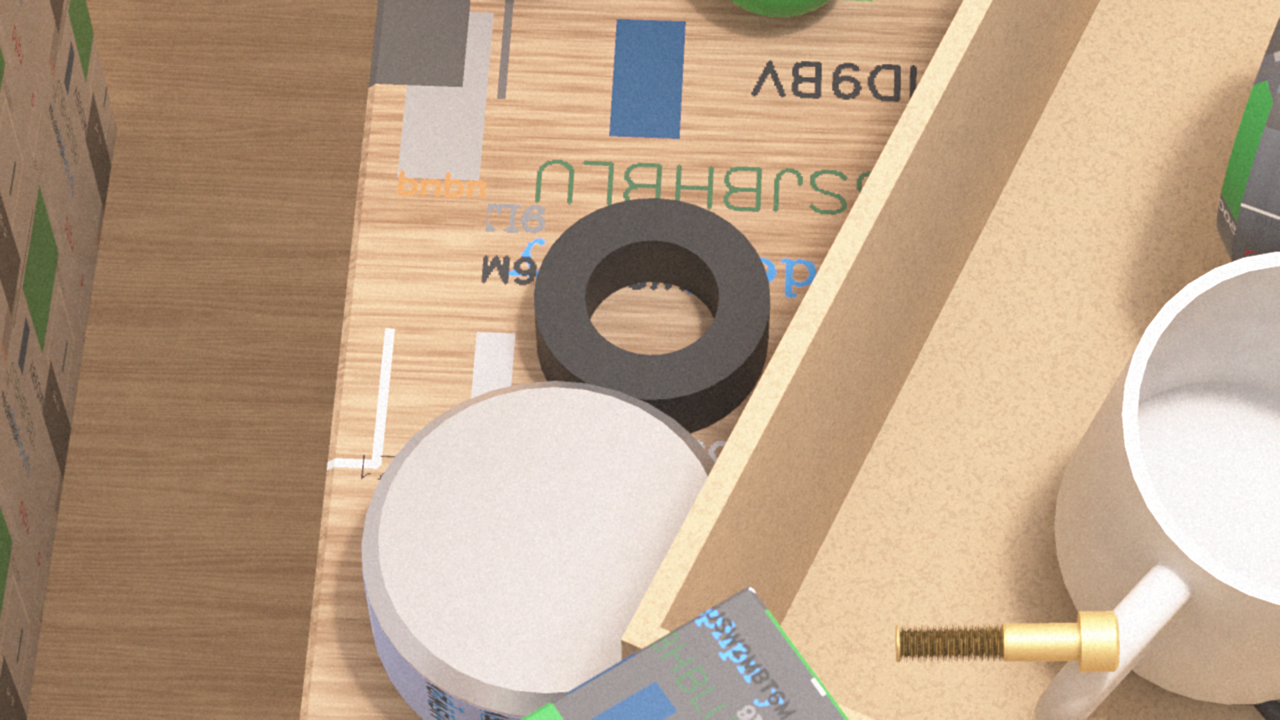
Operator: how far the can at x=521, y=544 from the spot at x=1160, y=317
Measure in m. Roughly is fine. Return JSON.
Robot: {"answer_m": 0.15}
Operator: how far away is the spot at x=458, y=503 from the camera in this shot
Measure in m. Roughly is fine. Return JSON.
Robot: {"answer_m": 0.78}
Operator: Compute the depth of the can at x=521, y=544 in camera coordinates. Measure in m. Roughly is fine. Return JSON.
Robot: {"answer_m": 0.77}
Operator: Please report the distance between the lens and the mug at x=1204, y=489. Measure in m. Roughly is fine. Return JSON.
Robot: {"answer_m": 0.79}
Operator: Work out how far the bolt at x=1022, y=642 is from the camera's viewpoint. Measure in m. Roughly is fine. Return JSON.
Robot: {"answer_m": 0.70}
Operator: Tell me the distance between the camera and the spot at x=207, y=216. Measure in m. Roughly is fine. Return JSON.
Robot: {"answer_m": 1.89}
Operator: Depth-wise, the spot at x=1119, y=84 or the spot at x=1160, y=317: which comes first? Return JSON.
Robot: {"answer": "spot at x=1160, y=317"}
